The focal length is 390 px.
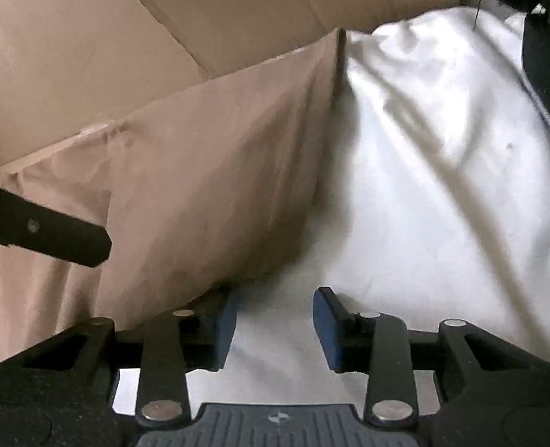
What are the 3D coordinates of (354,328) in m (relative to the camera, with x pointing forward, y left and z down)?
(0.097, -0.021, 0.028)

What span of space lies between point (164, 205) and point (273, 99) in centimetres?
9.2

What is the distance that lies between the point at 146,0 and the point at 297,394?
0.29 meters

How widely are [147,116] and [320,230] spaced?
197mm

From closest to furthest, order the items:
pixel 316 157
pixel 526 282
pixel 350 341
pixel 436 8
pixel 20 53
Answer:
pixel 350 341, pixel 526 282, pixel 316 157, pixel 436 8, pixel 20 53

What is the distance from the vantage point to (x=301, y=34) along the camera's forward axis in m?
0.27

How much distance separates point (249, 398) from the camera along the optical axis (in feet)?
0.48

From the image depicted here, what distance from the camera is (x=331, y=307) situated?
0.366ft

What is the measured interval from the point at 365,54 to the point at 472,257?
145 millimetres

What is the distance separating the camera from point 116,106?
37.9 centimetres

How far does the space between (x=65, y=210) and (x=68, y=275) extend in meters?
0.07

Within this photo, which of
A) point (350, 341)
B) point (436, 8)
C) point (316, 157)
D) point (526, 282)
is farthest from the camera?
point (436, 8)

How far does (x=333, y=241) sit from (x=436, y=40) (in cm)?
13.7

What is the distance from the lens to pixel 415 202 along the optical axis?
152 mm

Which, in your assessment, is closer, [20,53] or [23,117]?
[20,53]

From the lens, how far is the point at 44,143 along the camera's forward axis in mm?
470

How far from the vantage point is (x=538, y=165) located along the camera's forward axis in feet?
0.44

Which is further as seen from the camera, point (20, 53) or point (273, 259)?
point (20, 53)

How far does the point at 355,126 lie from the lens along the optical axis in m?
0.19

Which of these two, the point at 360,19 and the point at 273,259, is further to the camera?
the point at 360,19

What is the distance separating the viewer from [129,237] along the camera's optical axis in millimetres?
225

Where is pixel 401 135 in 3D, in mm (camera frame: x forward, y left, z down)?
(160, -55, -38)

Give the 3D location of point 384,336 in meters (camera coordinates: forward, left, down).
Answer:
(0.084, -0.025, 0.026)
